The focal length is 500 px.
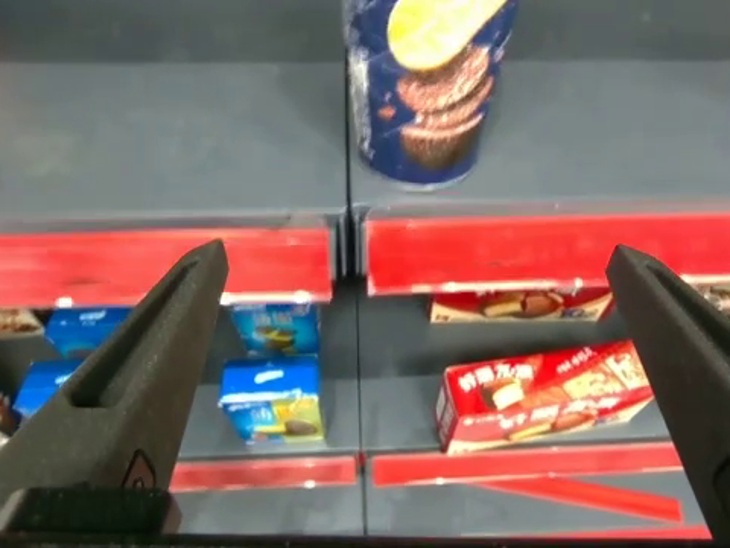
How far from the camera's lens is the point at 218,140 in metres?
0.286

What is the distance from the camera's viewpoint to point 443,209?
0.251m

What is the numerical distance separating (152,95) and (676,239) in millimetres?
314

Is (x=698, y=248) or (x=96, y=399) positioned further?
(x=698, y=248)

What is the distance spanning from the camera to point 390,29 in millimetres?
194

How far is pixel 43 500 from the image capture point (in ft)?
0.203

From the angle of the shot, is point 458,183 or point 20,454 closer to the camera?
point 20,454

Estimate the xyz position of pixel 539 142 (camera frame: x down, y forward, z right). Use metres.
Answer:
(-0.074, 0.273, 0.097)

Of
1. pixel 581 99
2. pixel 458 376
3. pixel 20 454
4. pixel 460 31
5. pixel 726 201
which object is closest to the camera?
pixel 20 454

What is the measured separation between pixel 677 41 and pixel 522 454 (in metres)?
0.414

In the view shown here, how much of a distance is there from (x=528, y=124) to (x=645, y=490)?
0.692 metres

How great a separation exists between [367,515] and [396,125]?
0.582 metres

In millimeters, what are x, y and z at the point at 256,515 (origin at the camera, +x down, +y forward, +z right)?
(304, 630, -137)

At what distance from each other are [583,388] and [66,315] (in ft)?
1.744

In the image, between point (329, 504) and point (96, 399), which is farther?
point (329, 504)

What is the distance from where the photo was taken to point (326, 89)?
0.312 m

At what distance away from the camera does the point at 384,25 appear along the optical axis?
19.4 centimetres

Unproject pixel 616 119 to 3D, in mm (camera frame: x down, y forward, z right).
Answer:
(-90, 283, 147)

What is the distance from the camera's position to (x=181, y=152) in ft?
0.922

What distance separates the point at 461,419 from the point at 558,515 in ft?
1.250

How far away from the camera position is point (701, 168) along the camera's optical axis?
0.845 feet

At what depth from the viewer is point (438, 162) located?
0.243 meters

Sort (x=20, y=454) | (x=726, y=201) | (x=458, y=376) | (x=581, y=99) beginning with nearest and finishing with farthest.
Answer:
1. (x=20, y=454)
2. (x=726, y=201)
3. (x=581, y=99)
4. (x=458, y=376)
